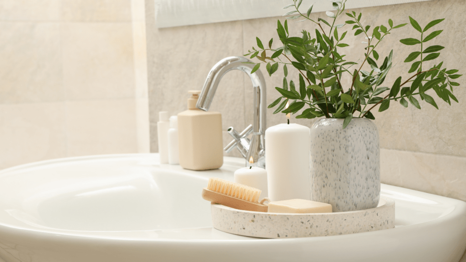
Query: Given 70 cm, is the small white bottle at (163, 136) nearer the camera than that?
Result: No.
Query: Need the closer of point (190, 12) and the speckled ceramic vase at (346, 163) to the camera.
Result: speckled ceramic vase at (346, 163)
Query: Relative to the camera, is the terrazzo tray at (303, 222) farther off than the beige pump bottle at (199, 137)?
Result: No.
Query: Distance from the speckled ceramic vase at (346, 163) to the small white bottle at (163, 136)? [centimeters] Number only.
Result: 67.2
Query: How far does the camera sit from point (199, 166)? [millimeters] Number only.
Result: 1407
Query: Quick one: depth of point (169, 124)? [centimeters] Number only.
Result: 155.3
